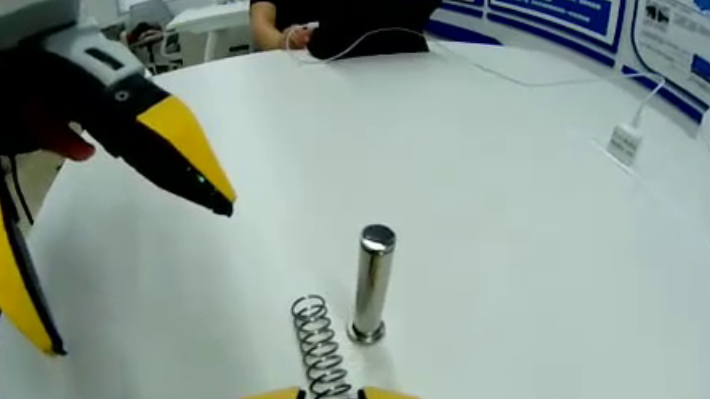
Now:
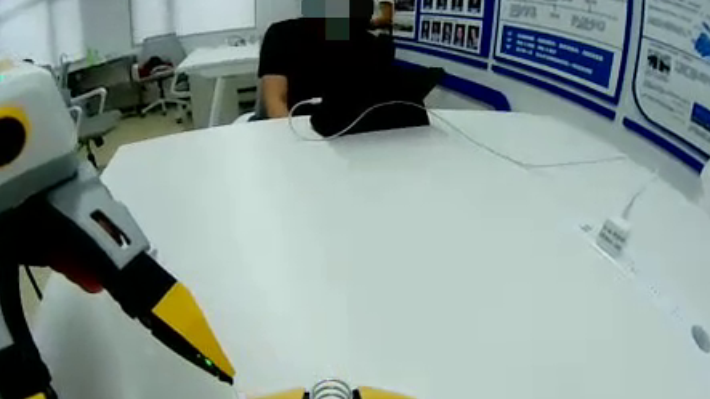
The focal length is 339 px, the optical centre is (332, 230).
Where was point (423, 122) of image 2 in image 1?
[422, 49]
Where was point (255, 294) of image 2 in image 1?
[258, 184]
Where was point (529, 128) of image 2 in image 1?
[529, 57]
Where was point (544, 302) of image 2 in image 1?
[561, 193]
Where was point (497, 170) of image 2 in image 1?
[499, 88]
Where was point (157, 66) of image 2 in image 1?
[146, 31]
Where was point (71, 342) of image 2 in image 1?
[60, 255]
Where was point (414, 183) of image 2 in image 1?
[416, 93]
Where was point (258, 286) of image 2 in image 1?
[261, 177]
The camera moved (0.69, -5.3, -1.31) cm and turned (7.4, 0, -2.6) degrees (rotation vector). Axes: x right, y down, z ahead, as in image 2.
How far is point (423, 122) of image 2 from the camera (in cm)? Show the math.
In image 1: (422, 49)
Lens distortion: too large to triangulate
Depth ≈ 61.9 cm
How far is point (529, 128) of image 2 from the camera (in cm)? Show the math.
In image 1: (529, 57)
Lens distortion: too large to triangulate
Depth ≈ 68.5 cm
